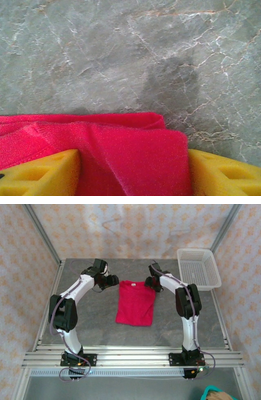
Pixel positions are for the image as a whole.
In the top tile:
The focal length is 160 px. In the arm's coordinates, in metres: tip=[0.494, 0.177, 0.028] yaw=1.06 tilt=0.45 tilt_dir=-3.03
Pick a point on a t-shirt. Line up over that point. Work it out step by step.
T-shirt: pixel (134, 155)
Spot straight below the gripper: (132, 156)
Offset right in the picture: about 0.004 m
Offset up in the picture: about 0.007 m
Picture right, in the arm's axes = (cos(yaw), sin(yaw)) = (cos(1.06), sin(1.06)) = (0.489, 0.872)
Picture up, in the arm's axes = (-sin(yaw), cos(yaw)) = (-0.872, 0.489)
Move = offset right * picture right + offset up * picture up = 0.004 * (0.489, 0.872) + 0.007 * (-0.872, 0.489) = (-0.004, 0.007) m
New position = tip + move = (0.494, 0.177) + (-0.004, 0.007) = (0.490, 0.184) m
Length of the move = sqrt((-0.004)^2 + 0.007^2) = 0.008 m
Already lined up (within 0.02 m)? 0.008 < 0.02, so yes
